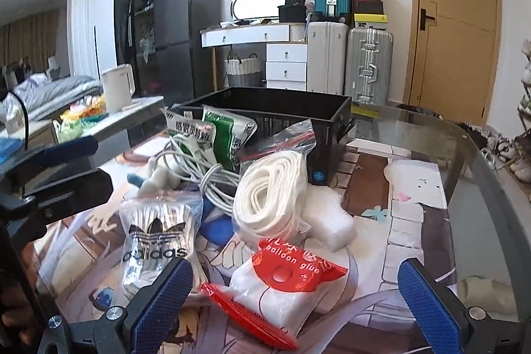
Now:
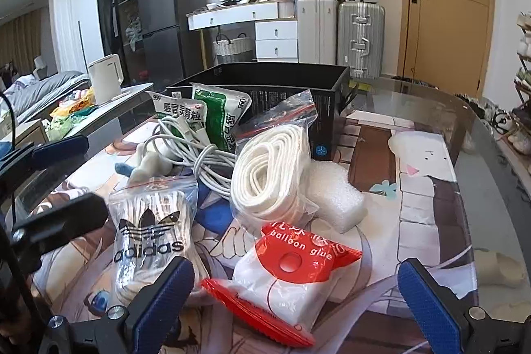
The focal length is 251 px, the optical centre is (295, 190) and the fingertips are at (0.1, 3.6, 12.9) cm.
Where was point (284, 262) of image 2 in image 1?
[276, 272]
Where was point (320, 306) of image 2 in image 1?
[306, 314]
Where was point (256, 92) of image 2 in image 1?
[261, 119]
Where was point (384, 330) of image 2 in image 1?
[364, 340]
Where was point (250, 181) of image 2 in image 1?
[251, 200]
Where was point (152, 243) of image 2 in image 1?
[159, 248]
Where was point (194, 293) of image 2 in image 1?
[193, 294]
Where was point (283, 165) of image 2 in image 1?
[282, 188]
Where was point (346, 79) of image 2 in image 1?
[346, 109]
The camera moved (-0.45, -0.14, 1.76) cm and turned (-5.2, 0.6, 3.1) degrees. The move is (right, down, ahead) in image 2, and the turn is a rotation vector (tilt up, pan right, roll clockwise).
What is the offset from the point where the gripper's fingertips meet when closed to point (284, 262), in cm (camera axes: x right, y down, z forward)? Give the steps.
Same point in image 1: (276, 272)
Lens distortion: too large to triangulate
Estimated depth ≈ 12.6 cm
Right of the camera = (x - centre x) × depth / focal length = (284 - 295) × 12.6 / 251 = -0.6 cm
Down from the camera = (y - centre y) × depth / focal length = (262 - 190) × 12.6 / 251 = 3.6 cm
Offset = (right, down, depth) - fingertips = (-0.6, 3.6, 12.6) - (0.1, 3.6, 12.9) = (-0.7, 0.0, -0.3) cm
Would the fingertips close on that exact spot? yes
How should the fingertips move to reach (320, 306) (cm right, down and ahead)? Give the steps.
Same point in image 1: (306, 314)
Lens distortion: too large to triangulate
Estimated depth ≈ 11.5 cm
Right of the camera ≈ 1.2 cm
Down from the camera ≈ 5.8 cm
Offset = (right, down, depth) - fingertips = (1.2, 5.8, 11.5) - (0.1, 3.6, 12.9) = (1.1, 2.2, -1.4) cm
Would the fingertips close on that exact spot? maybe
